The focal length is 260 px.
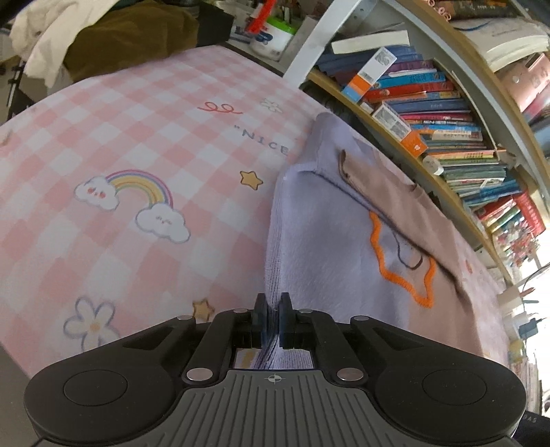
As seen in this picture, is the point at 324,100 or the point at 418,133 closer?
the point at 418,133

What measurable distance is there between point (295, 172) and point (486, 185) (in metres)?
0.613

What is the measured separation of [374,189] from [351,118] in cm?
38.7

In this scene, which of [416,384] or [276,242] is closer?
[416,384]

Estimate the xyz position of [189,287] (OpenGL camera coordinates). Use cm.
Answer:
(-6.0, -3.5, -16.8)

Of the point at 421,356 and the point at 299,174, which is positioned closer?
the point at 421,356

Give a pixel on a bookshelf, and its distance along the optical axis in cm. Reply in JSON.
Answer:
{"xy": [447, 131], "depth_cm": 47.6}

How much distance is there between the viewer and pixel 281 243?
186mm

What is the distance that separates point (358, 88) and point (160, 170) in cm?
44.7

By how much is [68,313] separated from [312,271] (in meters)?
0.177

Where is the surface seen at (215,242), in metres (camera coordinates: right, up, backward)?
(-0.047, -0.004, -0.197)

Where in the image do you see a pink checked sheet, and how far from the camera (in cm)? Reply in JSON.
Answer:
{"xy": [138, 138], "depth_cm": 21.0}

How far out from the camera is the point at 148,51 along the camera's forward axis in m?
0.261

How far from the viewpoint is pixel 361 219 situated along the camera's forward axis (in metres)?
0.279

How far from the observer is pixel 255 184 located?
0.253 meters

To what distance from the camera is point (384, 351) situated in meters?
0.066

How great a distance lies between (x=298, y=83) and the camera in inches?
18.24

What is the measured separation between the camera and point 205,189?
21.9 cm

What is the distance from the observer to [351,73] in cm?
47.0
